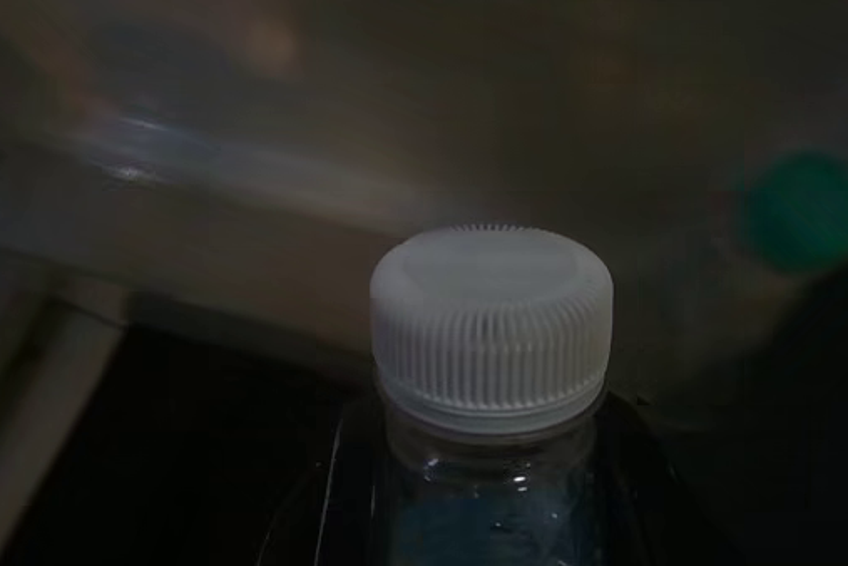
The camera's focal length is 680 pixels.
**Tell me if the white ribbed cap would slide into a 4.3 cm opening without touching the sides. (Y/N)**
Y

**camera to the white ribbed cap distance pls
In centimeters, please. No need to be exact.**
7 cm

